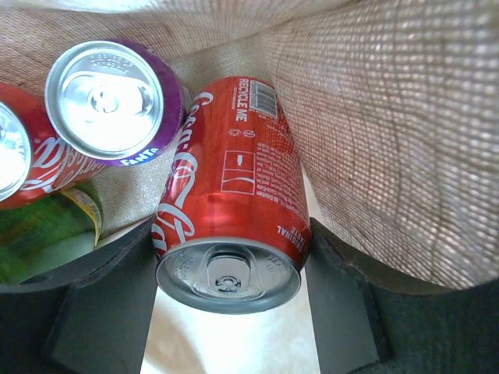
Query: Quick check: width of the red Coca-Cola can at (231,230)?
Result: 6.1cm.
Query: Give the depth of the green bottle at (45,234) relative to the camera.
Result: 18.2cm.
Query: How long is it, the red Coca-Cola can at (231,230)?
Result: 12.3cm.
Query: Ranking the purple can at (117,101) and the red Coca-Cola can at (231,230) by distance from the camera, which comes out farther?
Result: The purple can.
